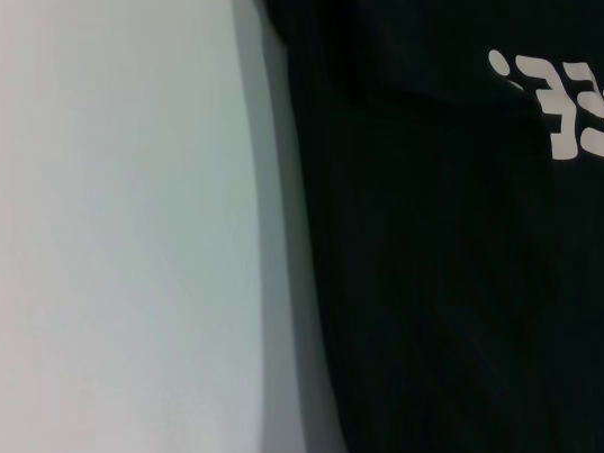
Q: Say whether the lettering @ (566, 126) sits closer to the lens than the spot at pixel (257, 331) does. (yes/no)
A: no
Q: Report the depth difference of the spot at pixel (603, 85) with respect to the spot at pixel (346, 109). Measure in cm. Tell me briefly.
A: 14.2 cm more distance.
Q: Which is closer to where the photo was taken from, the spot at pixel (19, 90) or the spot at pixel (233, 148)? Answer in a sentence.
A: The closer one is the spot at pixel (19, 90).
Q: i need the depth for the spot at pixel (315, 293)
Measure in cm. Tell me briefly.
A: 20.9 cm from the camera.
